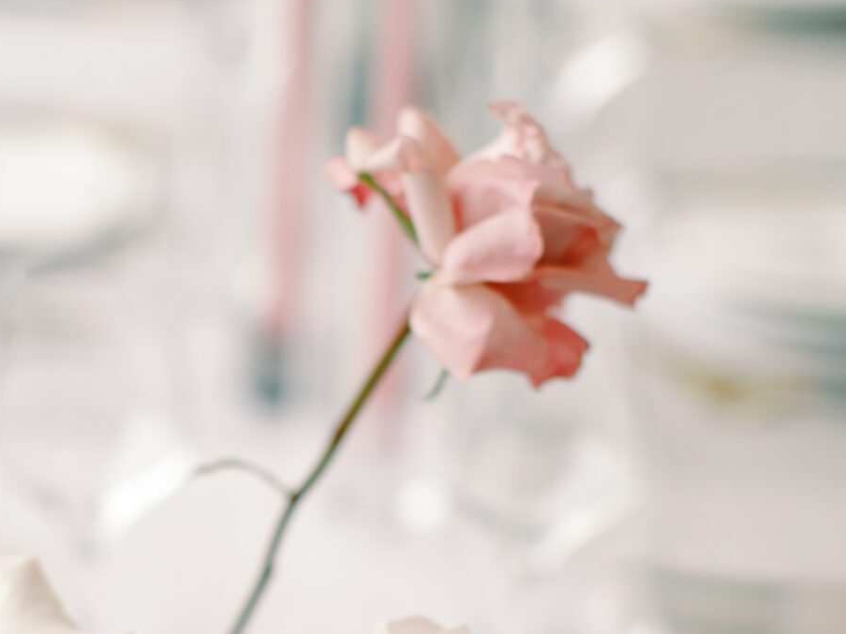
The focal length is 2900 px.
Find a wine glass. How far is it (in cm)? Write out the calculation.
Pixel: (89, 396)
Edges: (74, 266), (105, 542)
Span in pixels = sqrt((105 - 74)**2 + (542 - 266)**2) = 278 px
Real span ~ 12.9 cm
Depth = focal length * real span / span in pixels = 2900 * 12.9 / 278 = 134.6 cm
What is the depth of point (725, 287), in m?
1.510
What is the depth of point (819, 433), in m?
1.465
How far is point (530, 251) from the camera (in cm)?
85.1
